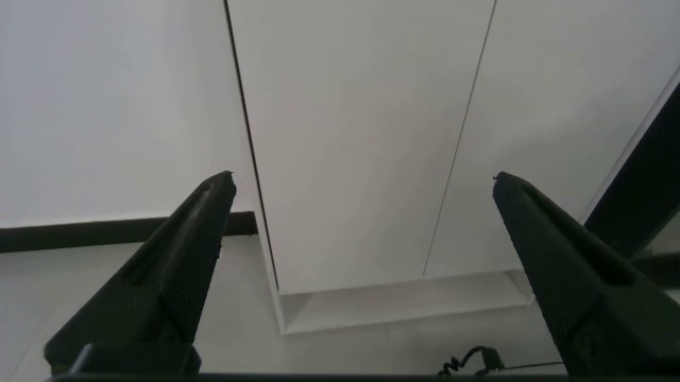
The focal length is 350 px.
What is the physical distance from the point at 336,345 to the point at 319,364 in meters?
0.038

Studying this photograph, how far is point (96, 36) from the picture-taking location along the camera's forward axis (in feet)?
1.492

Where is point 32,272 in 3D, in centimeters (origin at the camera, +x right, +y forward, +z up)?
(-55.7, 62.3, -13.8)

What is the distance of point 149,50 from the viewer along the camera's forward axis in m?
0.472

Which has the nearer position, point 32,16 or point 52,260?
point 32,16

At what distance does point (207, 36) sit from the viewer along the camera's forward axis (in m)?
0.468

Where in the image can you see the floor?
(74,278)

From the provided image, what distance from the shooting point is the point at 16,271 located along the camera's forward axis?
2.051 ft

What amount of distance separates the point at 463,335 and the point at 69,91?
2.291ft

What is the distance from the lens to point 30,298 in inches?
22.80

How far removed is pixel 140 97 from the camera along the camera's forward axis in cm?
50.9

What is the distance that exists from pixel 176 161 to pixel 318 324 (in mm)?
357

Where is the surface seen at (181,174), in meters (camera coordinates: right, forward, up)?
(-0.275, 0.600, 0.037)

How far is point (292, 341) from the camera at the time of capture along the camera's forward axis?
1.765 feet

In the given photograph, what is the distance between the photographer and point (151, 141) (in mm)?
555

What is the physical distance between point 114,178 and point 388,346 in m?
0.535
